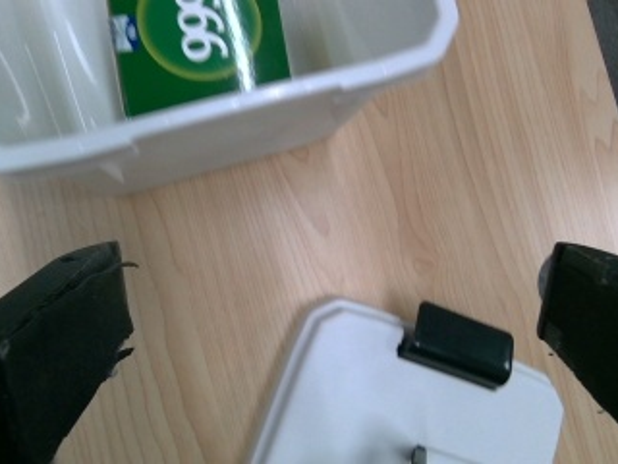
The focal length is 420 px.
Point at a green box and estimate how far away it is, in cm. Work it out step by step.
Position in the image: (197, 47)
Endpoints: (116, 59), (282, 32)
Span in pixels = sqrt((282 - 116)**2 + (59 - 32)**2) = 168 px
Actual span ~ 7.4 cm
Distance = focal length * actual span / span in pixels = 420 * 7.4 / 168 = 18.5 cm
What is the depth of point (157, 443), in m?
0.244
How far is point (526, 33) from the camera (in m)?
0.308
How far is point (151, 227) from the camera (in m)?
0.252
